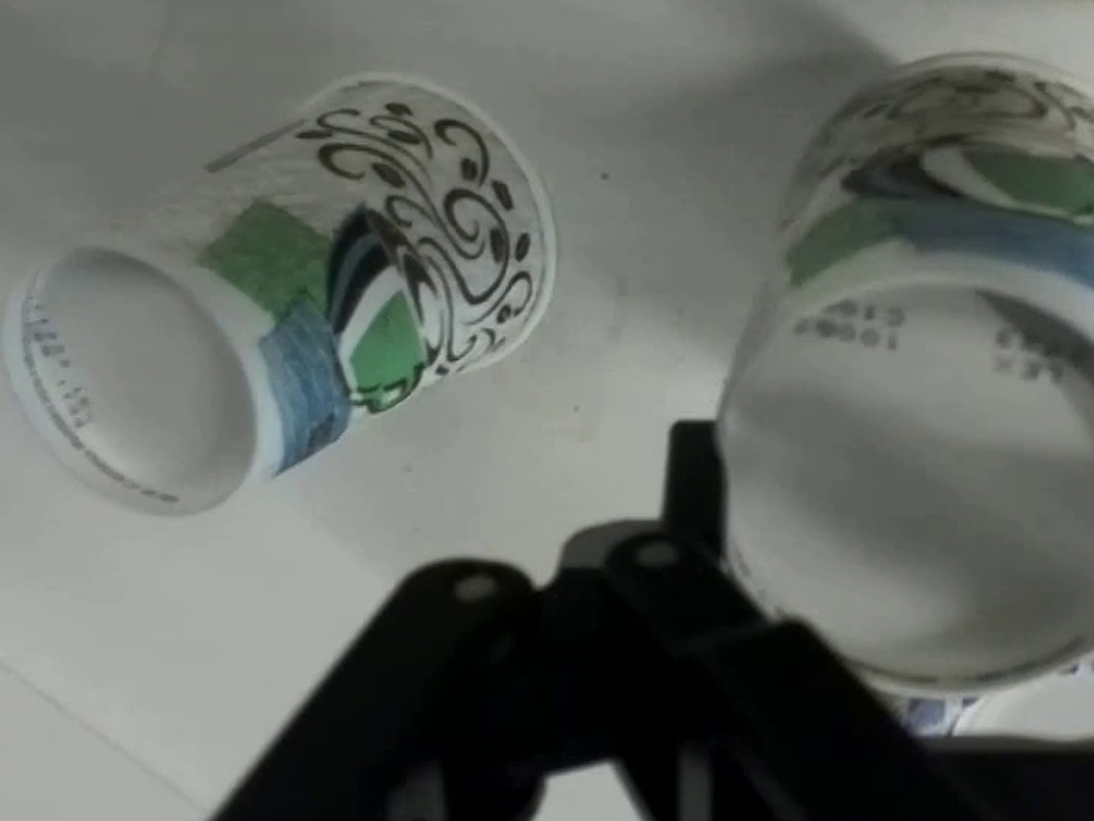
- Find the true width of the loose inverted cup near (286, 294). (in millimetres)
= 60
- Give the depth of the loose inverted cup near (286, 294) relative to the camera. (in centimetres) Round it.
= 23
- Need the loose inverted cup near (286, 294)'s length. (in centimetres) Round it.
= 13
